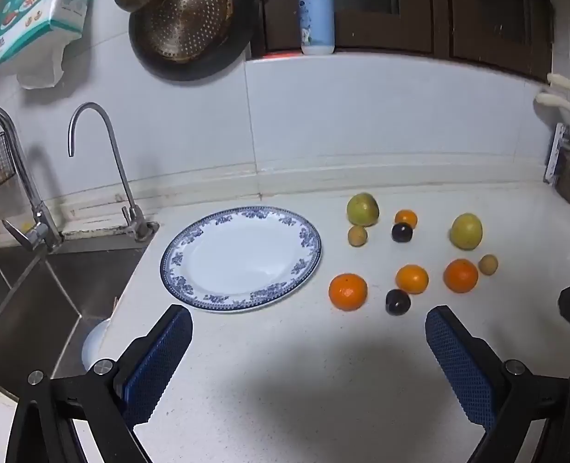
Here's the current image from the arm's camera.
The z-distance from the camera to pixel (198, 34) is 0.343 metres.
The camera depth at pixel (410, 20) is 0.403 metres.
A string stretched from pixel (488, 68) to pixel (193, 41) would measure 0.597 metres.
Measured point to point, pixel (198, 34) and pixel (228, 298) are 0.380 metres apart.
Between pixel (410, 20) and pixel (486, 39), the distance is 0.196 metres.
The picture puts pixel (228, 298) at a depth of 0.306 metres.
